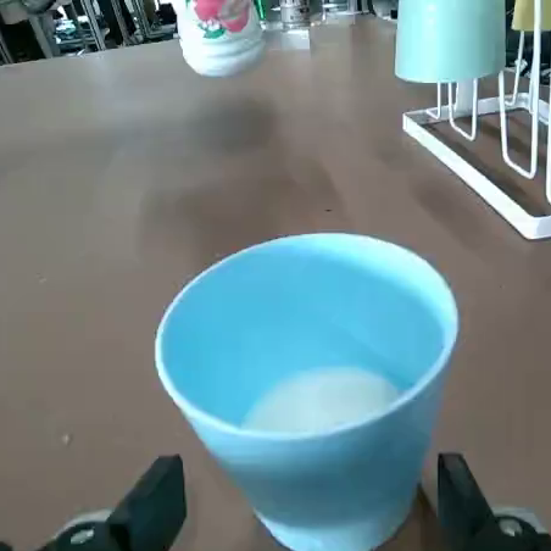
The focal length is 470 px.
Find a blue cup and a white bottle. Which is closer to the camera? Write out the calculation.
Blue cup: pixel (299, 304), depth ≈ 15.7 cm
White bottle: pixel (221, 33), depth ≈ 33.5 cm
Compare the depths: 15.7 < 33.5
Answer: blue cup
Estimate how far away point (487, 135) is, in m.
0.424
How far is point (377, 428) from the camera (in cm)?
9.8
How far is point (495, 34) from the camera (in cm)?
30.1
